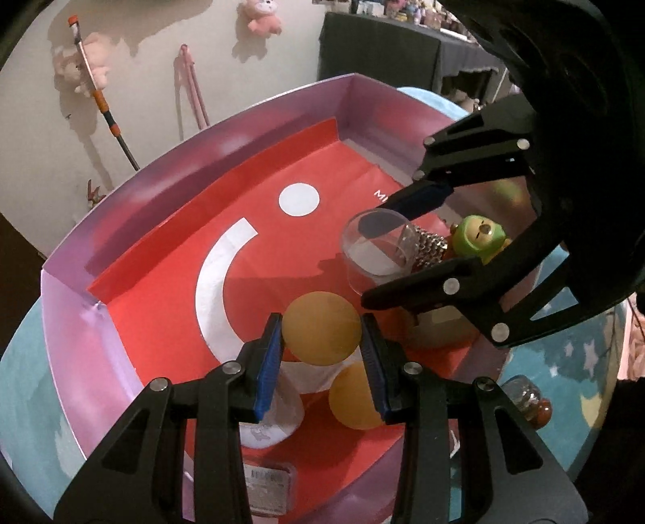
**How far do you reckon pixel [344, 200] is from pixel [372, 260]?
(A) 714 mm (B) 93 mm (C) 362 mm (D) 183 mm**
B

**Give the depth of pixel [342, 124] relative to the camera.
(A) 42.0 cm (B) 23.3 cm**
B

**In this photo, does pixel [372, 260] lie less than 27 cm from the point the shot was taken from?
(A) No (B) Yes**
B

